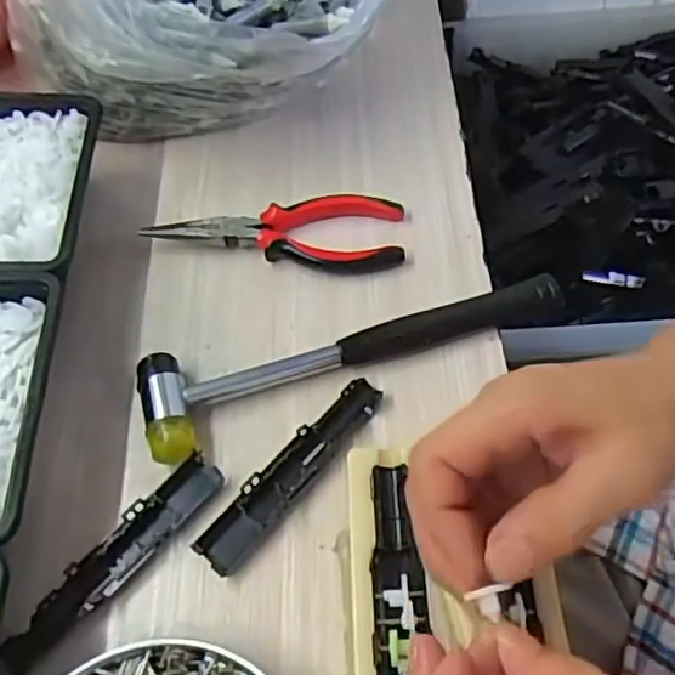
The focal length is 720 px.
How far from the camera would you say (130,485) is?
38.0cm

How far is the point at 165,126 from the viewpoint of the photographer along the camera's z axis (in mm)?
501

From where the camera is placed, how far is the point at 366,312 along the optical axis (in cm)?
41.1

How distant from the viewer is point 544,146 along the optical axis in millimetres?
630

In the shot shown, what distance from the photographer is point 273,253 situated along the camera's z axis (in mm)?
439

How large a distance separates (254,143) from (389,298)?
17.1 centimetres

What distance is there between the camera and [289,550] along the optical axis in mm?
351

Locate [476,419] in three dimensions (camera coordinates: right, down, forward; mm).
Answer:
(50, 29, 258)

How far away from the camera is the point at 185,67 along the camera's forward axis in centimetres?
41.1

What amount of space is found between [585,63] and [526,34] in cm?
6.6

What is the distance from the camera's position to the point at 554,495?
249mm

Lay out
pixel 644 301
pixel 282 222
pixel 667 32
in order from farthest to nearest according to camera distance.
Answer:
pixel 667 32, pixel 644 301, pixel 282 222

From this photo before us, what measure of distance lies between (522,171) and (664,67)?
19.3 cm

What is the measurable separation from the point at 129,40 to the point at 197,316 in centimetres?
16.3

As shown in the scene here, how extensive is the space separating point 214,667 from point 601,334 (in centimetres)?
32.8

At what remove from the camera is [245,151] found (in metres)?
0.510

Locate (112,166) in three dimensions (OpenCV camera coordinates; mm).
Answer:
(-158, -121, 505)

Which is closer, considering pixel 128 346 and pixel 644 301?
pixel 128 346

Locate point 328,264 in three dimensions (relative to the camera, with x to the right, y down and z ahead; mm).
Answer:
(-5, -45, 431)

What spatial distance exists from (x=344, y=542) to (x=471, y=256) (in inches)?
7.42

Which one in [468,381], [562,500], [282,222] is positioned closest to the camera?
[562,500]

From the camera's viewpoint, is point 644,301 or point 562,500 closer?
point 562,500

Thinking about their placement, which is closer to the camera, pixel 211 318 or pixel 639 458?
pixel 639 458
